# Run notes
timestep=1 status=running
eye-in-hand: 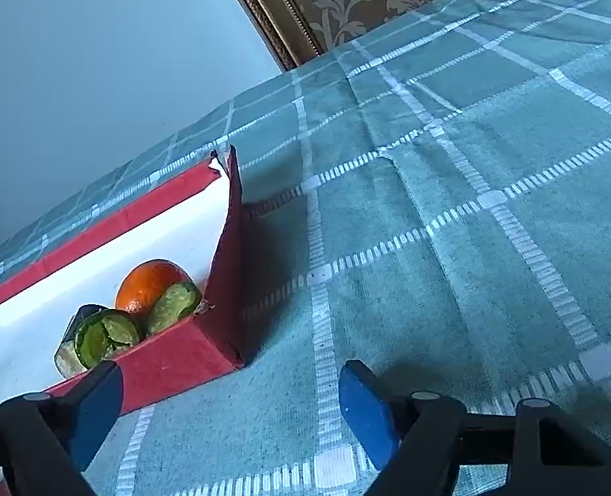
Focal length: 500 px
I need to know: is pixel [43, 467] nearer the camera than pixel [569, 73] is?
Yes
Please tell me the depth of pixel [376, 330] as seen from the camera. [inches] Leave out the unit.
7.6
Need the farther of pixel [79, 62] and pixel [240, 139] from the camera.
pixel [79, 62]
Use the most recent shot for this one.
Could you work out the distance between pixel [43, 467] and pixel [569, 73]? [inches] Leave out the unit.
13.1
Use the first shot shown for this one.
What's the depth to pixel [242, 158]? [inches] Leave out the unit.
17.4
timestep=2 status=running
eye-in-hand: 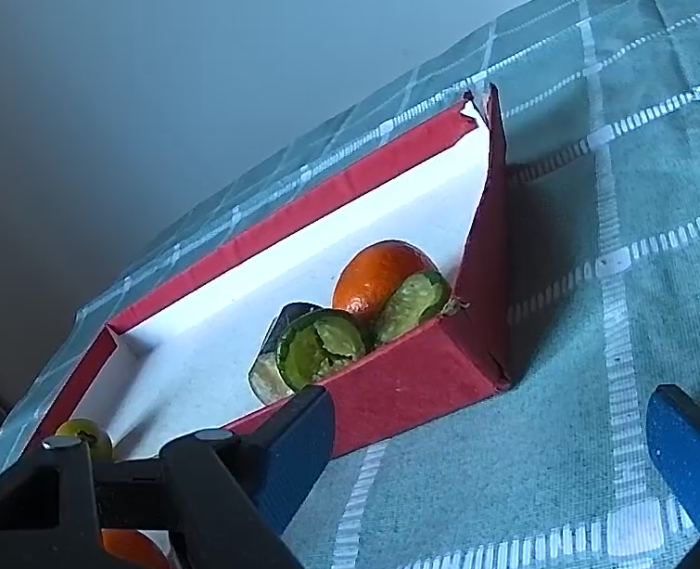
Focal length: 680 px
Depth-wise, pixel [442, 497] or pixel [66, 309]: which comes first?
pixel [442, 497]
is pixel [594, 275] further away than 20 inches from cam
No
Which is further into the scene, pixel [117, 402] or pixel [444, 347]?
pixel [117, 402]
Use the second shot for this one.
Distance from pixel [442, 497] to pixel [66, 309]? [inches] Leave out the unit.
42.3
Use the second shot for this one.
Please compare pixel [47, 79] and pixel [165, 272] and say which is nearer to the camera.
pixel [165, 272]
